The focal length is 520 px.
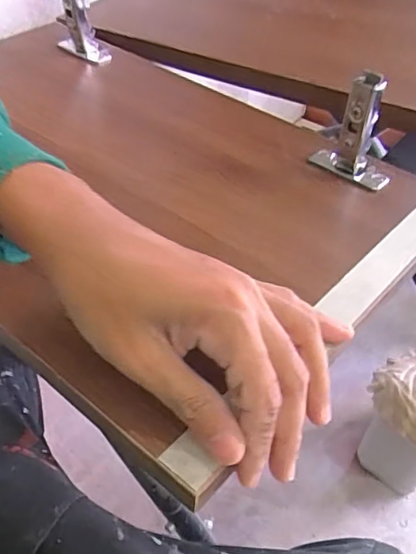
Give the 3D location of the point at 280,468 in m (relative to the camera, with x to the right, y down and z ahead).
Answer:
(0.037, 0.096, 0.253)

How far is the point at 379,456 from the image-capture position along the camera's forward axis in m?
0.80

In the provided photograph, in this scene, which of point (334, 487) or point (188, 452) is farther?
point (334, 487)

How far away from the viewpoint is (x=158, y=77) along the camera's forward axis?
514 mm

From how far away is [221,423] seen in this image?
0.757ft

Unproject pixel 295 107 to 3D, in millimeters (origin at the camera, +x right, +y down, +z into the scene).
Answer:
(79, -151, 491)

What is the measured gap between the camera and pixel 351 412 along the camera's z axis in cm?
89.8

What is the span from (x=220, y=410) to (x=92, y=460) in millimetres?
707

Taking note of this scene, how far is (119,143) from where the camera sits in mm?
430

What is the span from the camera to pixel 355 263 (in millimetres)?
342

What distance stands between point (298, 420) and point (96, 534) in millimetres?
290

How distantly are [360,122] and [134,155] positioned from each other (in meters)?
0.17

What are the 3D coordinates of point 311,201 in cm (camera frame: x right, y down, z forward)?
(7.5, -5.3, 38.8)

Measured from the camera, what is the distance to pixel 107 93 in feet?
1.62

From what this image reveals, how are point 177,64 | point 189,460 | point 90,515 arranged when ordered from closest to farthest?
1. point 189,460
2. point 90,515
3. point 177,64

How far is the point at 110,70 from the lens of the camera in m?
0.52

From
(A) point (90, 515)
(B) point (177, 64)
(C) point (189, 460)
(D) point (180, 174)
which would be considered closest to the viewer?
(C) point (189, 460)

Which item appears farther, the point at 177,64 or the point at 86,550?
the point at 177,64

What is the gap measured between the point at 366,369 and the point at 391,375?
9.34 inches

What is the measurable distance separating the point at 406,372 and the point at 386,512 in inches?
9.90

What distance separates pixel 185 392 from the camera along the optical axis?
22.9 centimetres

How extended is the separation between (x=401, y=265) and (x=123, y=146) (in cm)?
23.4
